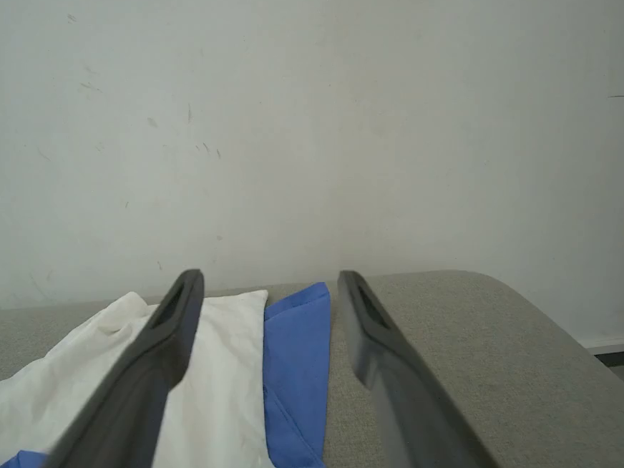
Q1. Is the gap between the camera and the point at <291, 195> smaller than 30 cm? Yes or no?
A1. no

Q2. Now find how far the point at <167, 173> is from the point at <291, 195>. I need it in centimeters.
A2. distance from the point at <291, 195> to the point at <167, 173> is roughly 20.7 cm

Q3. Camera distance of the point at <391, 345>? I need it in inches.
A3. Measured from the camera, the point at <391, 345> is 3.3 in away.

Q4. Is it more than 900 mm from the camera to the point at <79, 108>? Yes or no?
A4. no

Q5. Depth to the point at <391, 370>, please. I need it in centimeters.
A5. The point at <391, 370> has a depth from the camera of 7.8 cm.

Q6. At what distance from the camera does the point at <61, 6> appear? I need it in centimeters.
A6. The estimated depth of the point at <61, 6> from the camera is 44.3 cm.

